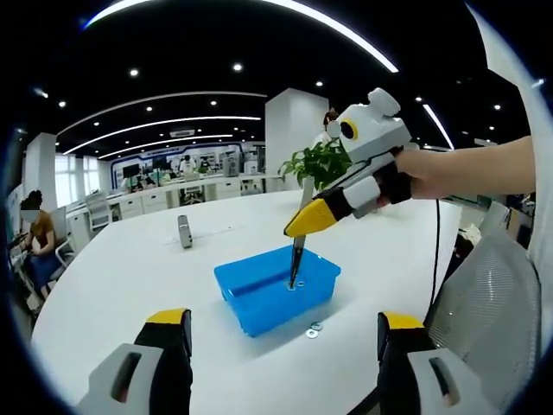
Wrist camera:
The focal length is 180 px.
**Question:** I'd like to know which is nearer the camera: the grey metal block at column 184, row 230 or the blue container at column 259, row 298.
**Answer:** The blue container.

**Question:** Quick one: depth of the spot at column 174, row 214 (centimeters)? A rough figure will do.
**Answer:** 79 cm.

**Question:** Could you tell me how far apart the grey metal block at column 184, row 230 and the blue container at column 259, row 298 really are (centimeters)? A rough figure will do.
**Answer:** 30 cm.

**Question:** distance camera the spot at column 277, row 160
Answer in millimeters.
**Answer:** 3350 mm.

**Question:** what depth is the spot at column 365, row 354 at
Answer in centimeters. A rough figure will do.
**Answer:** 17 cm.

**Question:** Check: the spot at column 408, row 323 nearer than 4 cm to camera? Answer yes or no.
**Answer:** No.

